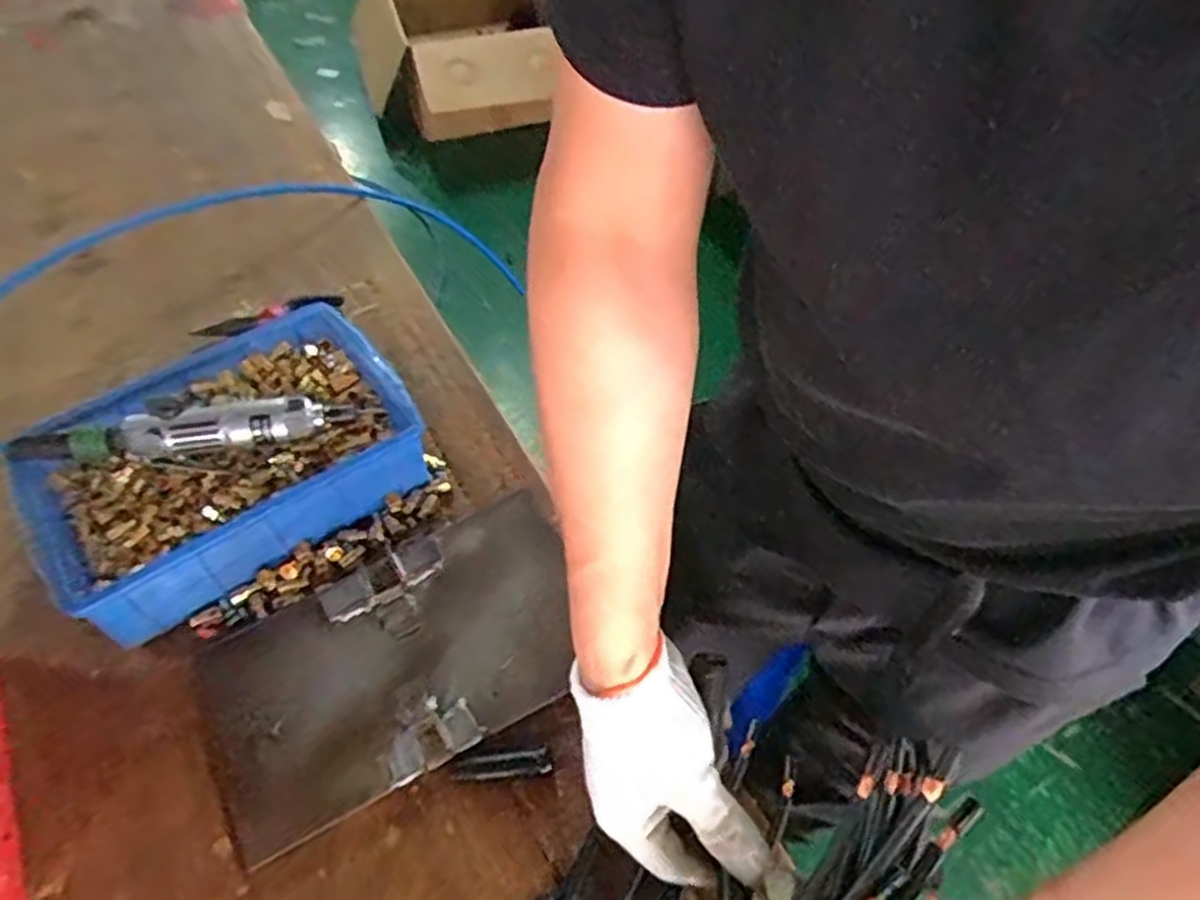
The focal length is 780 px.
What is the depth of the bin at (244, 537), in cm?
67.2
